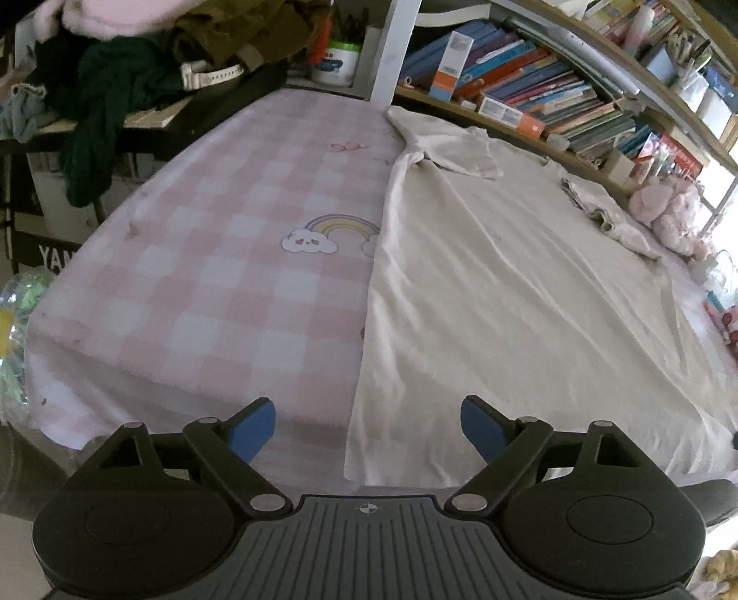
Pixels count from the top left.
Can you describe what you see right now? I see a pale cream garment spread out on a surface covered with a pink and white checked sheet, with shelves of books behind it, a pile of clothes to the left, and my gripper in front.
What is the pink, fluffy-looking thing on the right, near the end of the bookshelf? It looks like a pink stuffed toy.
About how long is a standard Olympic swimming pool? 50 metres
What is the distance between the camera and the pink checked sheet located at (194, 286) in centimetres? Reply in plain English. Looks like 19.9 cm.
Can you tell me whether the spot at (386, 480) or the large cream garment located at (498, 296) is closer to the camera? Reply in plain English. The spot at (386, 480), by the look of it.
